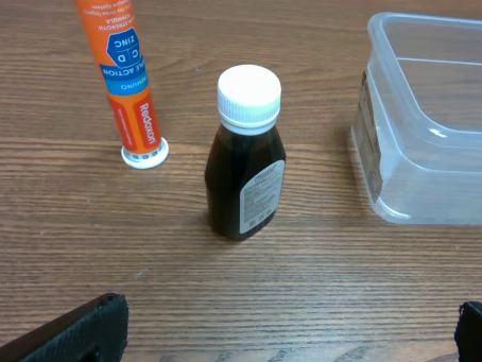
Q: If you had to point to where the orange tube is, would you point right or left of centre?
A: left
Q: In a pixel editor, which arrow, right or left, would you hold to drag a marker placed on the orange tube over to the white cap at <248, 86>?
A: right
